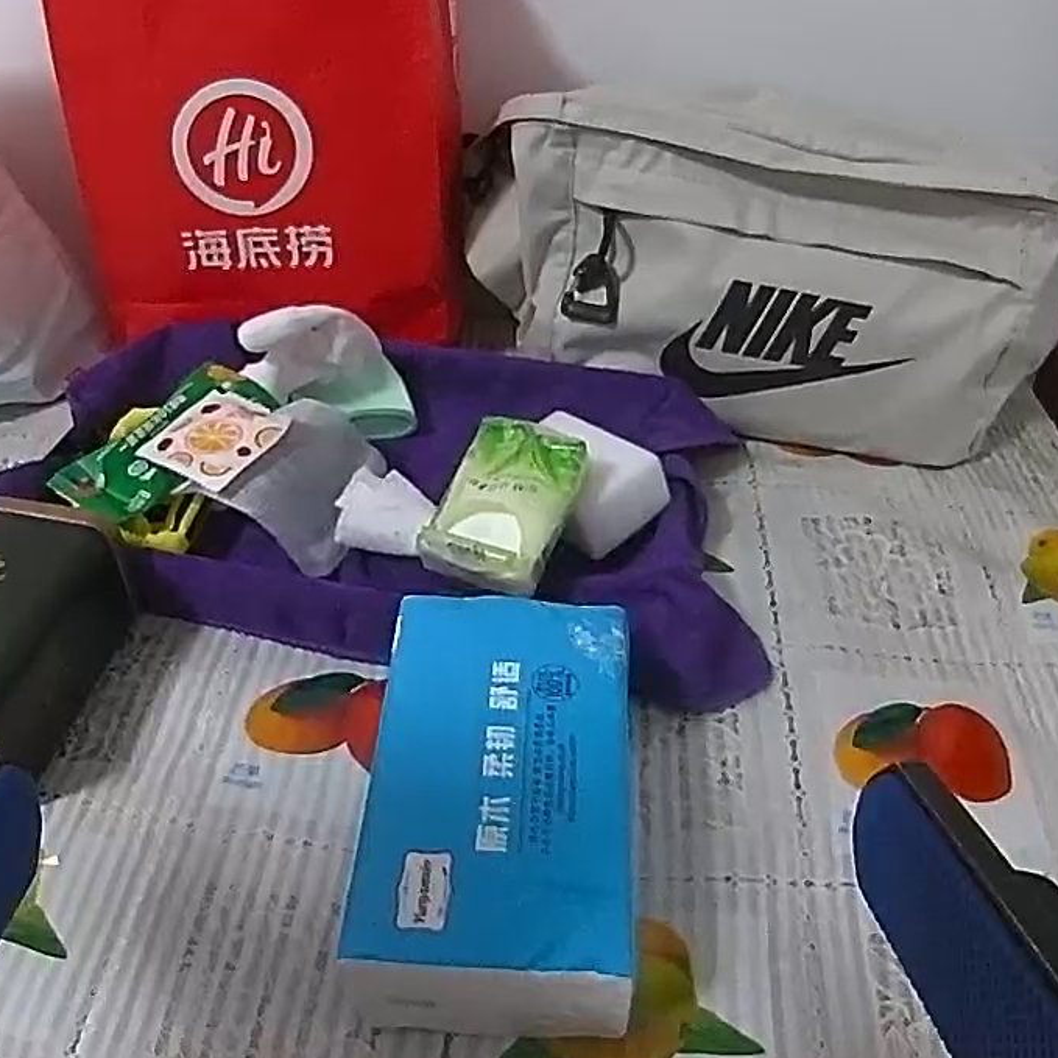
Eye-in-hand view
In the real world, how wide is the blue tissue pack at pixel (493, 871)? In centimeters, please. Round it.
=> 9
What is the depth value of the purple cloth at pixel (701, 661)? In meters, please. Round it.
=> 0.38
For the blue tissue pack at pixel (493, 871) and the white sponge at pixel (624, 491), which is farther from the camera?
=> white sponge
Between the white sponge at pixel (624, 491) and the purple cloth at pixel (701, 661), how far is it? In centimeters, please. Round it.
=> 9
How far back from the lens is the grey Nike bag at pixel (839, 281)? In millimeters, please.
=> 483
